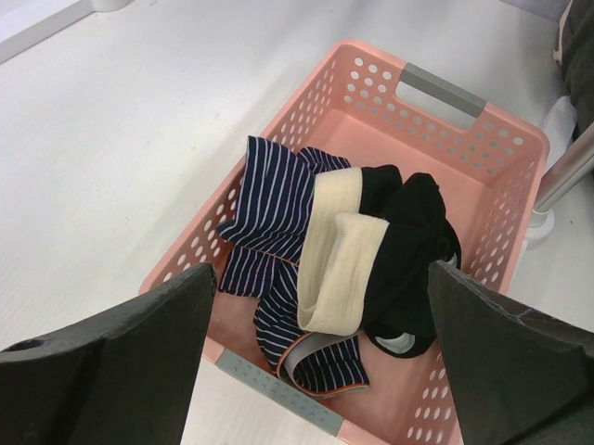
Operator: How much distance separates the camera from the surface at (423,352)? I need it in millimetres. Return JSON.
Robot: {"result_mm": 314}
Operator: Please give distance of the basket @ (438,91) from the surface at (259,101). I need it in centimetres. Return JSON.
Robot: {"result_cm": 18.4}
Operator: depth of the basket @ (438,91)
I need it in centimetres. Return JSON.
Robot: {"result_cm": 35.1}
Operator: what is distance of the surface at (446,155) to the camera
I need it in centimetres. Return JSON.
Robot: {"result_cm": 39.8}
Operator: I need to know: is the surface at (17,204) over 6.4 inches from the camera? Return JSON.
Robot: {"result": true}
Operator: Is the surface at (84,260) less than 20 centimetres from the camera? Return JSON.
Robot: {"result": false}
